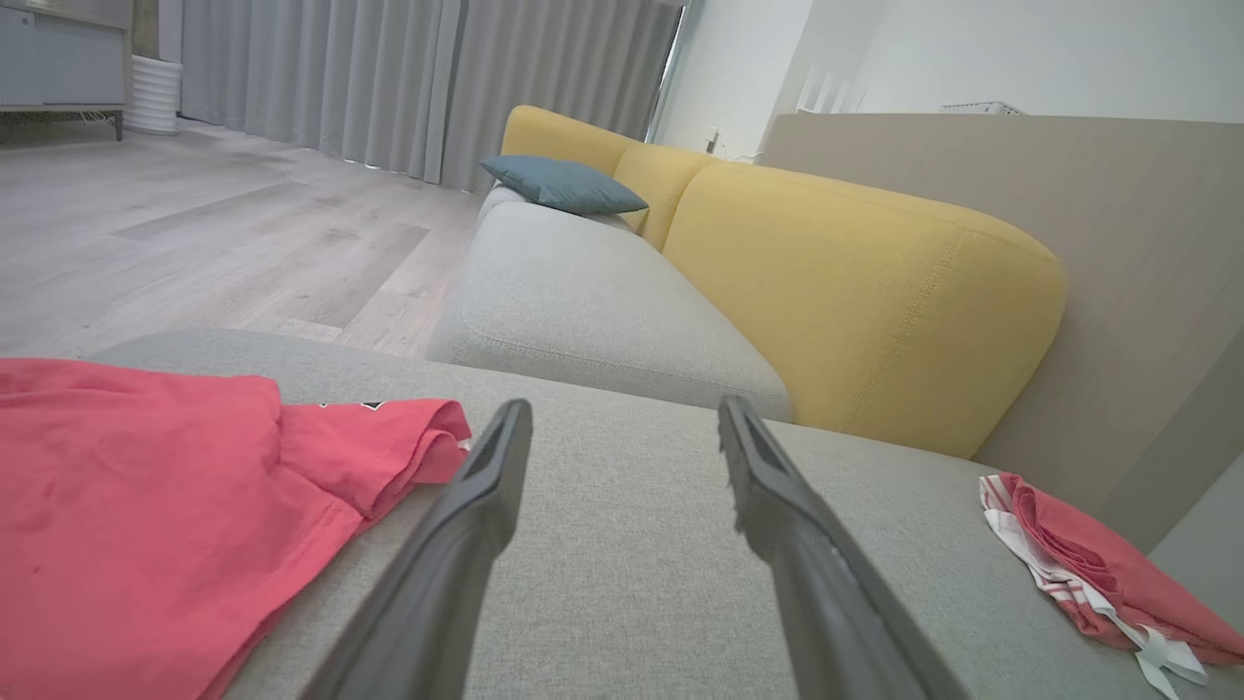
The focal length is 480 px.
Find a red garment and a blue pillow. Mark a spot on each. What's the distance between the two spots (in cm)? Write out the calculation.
Red garment: at (191, 492), depth: about 20.5 cm
Blue pillow: at (564, 186), depth: about 163.8 cm
Difference in the image plane: about 69.5 cm
Depth difference = 163.8 - 20.5 = 143.3 cm
Distance = sqrt(difference in the image plane^2 + depth difference^2) = sqrt(69.5^2 + 143.3^2) = 159.3 cm
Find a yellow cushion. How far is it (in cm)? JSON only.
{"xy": [887, 293], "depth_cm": 68.9}
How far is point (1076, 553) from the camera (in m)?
0.384
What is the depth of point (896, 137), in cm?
116.8
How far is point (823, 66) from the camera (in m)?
1.692
